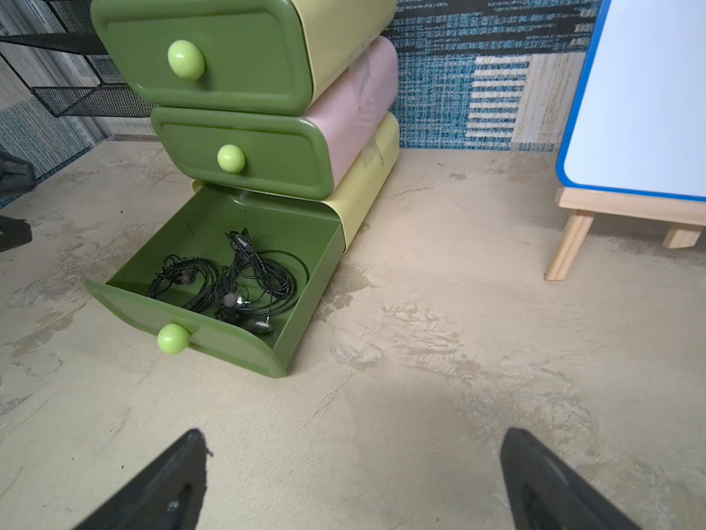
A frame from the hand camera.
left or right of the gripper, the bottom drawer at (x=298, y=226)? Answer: left
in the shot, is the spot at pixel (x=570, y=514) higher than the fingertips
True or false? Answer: false
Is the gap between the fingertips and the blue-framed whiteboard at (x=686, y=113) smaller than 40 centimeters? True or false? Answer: true
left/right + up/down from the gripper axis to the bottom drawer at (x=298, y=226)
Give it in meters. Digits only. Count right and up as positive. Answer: -0.075, -0.037
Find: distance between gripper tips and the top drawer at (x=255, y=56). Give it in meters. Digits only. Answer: 0.243
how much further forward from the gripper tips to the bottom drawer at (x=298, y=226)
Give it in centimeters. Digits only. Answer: 31.0
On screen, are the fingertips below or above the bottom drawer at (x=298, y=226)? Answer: below
